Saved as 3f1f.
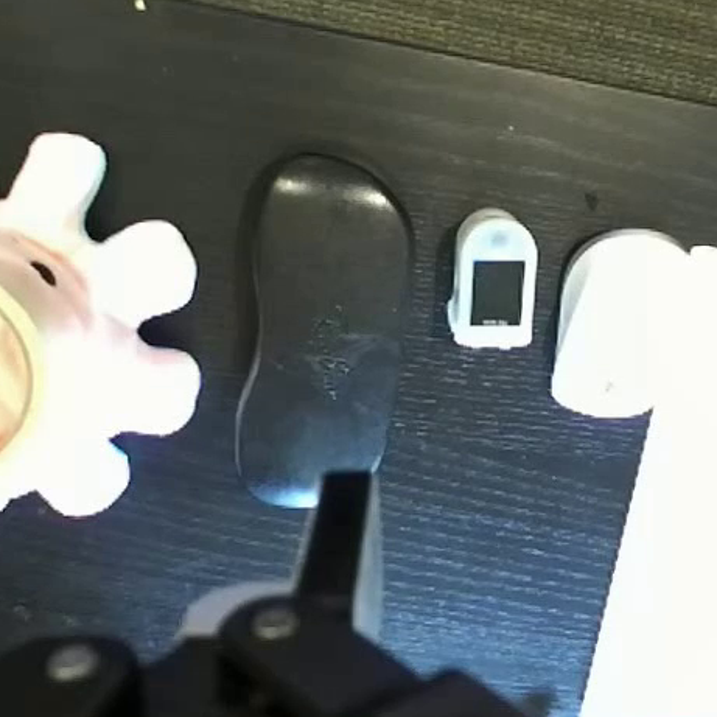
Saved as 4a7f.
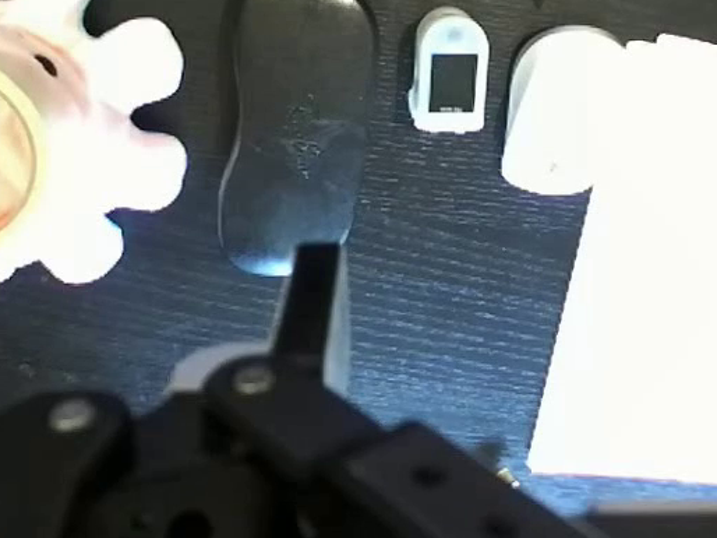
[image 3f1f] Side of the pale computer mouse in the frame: right.
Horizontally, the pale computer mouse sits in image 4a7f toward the right.
